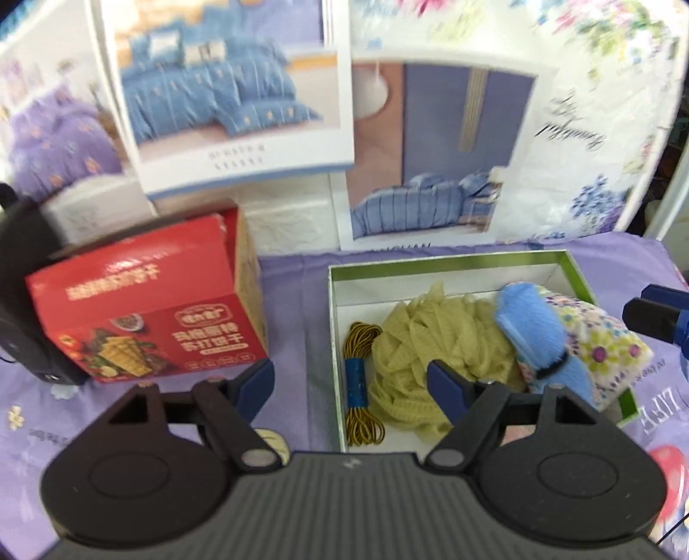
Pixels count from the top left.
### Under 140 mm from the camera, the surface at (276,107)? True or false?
False.

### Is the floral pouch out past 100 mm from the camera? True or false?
True.

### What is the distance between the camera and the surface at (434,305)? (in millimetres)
246 mm.

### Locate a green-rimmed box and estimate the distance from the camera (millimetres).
(451,260), 316 mm

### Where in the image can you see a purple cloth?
(297,302)

